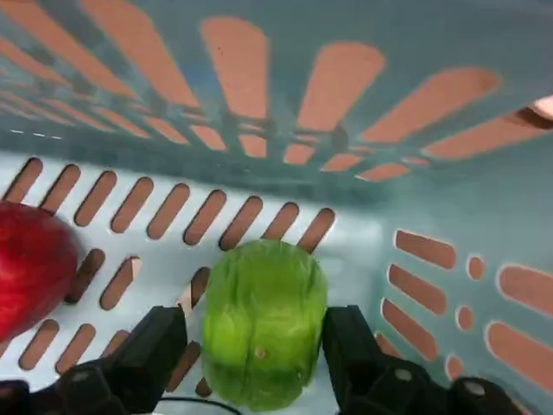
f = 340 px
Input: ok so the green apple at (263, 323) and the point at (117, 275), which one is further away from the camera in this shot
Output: point at (117, 275)
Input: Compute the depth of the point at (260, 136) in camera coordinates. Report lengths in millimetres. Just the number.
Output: 125
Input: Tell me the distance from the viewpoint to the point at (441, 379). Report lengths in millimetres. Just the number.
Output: 129
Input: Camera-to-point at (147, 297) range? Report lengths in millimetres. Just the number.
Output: 201
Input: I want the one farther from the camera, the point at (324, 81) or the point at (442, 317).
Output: point at (442, 317)
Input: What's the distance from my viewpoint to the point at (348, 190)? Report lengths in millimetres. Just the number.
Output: 198
